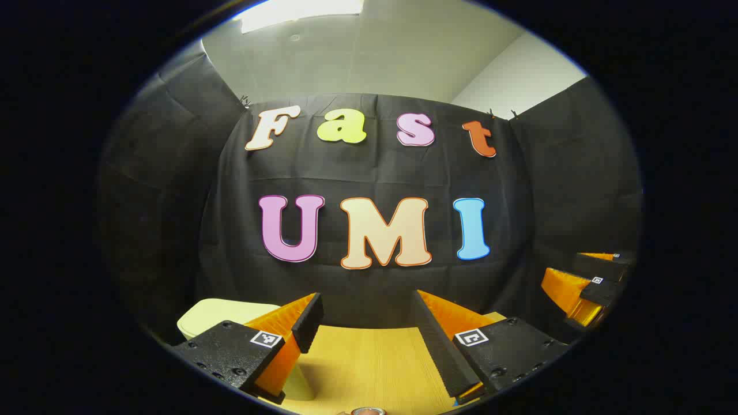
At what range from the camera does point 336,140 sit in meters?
0.75

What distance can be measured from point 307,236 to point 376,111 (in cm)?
73.2

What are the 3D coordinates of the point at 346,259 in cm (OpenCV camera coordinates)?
(-8.3, 20.8, 65.7)

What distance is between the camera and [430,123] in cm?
77.1

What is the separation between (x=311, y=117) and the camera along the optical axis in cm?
77.8

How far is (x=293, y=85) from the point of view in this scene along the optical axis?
1445 mm

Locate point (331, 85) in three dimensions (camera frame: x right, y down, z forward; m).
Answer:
(-0.395, -1.522, 1.528)

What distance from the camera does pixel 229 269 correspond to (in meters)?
0.66

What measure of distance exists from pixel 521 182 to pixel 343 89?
1.93 m

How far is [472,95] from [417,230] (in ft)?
5.42

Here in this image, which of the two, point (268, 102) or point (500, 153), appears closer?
point (500, 153)

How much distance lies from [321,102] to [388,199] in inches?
27.37

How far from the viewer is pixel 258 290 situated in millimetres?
646

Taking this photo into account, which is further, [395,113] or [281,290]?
[395,113]

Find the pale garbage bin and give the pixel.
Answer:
(230, 314)

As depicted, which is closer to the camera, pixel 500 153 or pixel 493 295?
pixel 493 295

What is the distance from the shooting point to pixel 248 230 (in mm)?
678

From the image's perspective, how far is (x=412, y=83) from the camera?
59.02 inches
